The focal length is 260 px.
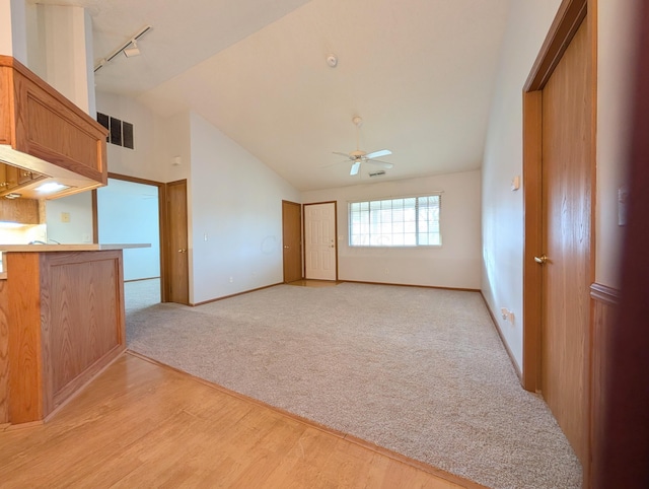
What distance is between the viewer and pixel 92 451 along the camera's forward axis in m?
1.28

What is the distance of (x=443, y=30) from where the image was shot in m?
2.68

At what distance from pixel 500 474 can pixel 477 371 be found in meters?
0.97

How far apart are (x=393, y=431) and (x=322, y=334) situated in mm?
1537

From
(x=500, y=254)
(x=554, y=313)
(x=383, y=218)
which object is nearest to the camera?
(x=554, y=313)

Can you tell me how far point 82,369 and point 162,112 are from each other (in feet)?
13.6

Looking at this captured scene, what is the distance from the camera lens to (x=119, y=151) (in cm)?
398

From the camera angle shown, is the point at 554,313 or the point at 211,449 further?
the point at 554,313

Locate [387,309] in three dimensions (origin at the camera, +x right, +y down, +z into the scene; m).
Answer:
(0.94, 0.98, 3.83)

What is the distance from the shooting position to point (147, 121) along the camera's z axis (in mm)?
4363

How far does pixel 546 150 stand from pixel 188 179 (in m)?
4.47

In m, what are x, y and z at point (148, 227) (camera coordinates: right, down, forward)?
(-5.14, -0.49, 7.51)

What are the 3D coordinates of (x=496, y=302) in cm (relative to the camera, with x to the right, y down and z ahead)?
(196, 67, 294)

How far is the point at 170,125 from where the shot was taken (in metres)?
4.40

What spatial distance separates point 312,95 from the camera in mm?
3738

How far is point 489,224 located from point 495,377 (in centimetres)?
239

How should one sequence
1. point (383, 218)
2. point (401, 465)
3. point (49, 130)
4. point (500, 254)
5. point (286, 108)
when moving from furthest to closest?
point (383, 218) → point (286, 108) → point (500, 254) → point (49, 130) → point (401, 465)

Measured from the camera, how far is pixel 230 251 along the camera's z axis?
486cm

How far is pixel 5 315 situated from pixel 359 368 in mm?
2269

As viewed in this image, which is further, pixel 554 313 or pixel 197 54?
pixel 197 54

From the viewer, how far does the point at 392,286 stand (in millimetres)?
5688

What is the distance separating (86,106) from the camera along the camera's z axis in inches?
102

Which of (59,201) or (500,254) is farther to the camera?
(59,201)
